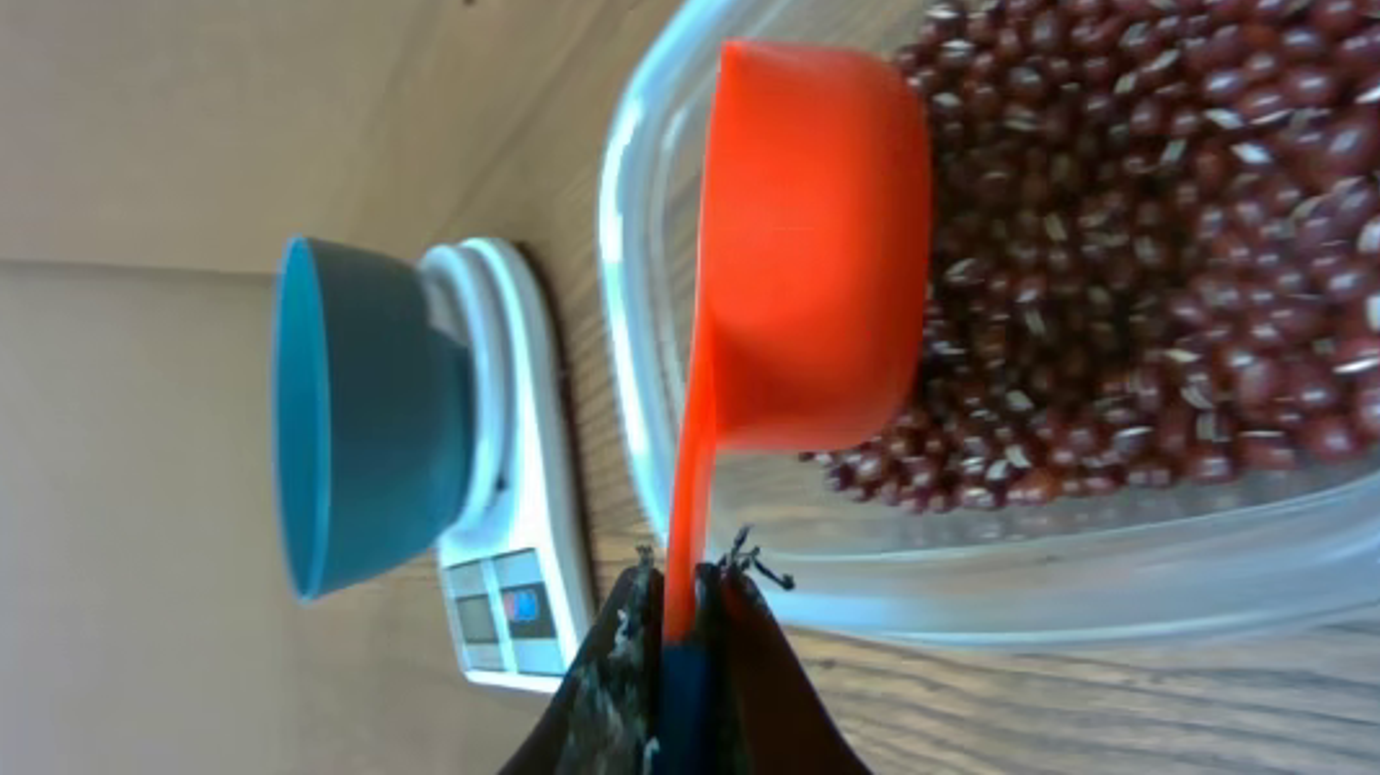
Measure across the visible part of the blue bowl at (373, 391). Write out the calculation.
Real span ~ 13.8 cm
Edge pixels: (373, 254), (373, 574)
Apparent span = 574 - 254 = 320 px
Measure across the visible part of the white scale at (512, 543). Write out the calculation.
Real span ~ 21.1 cm
Edge pixels: (465, 240), (530, 687)
Apparent span = sqrt((530 - 465)**2 + (687 - 240)**2) = 452 px
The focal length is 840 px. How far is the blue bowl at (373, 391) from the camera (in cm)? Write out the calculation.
Depth = focal length * real span / apparent span = 840 * 13.8 / 320 = 36.2 cm
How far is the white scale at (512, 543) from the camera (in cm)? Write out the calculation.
Depth = focal length * real span / apparent span = 840 * 21.1 / 452 = 39.2 cm
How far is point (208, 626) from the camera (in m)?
1.002
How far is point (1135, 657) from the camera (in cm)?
16.4
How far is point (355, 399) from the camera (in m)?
0.325
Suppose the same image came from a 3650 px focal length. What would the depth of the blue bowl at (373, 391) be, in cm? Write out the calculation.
Depth = focal length * real span / apparent span = 3650 * 13.8 / 320 = 157.4 cm
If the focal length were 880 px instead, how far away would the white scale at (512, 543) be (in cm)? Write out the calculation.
Depth = focal length * real span / apparent span = 880 * 21.1 / 452 = 41.1 cm
